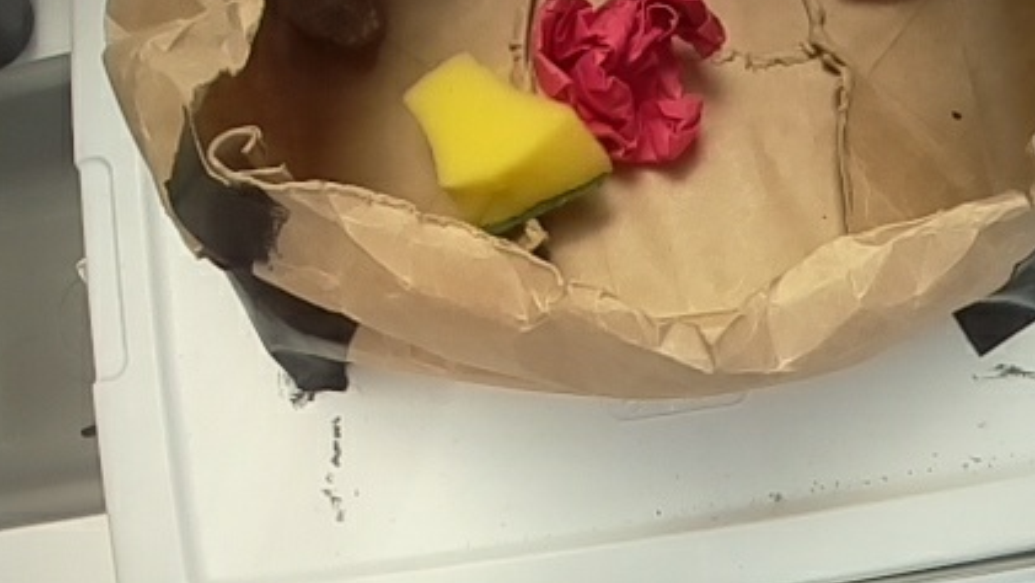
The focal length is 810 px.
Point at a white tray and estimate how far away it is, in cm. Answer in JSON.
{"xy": [677, 495], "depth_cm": 28.2}
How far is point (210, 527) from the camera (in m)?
0.29
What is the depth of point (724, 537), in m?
0.28
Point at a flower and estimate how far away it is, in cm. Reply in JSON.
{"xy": [623, 62], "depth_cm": 24.5}
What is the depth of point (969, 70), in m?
0.28
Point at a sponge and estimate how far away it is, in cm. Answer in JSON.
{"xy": [507, 138], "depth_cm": 24.1}
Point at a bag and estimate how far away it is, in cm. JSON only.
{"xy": [606, 308], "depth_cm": 15.3}
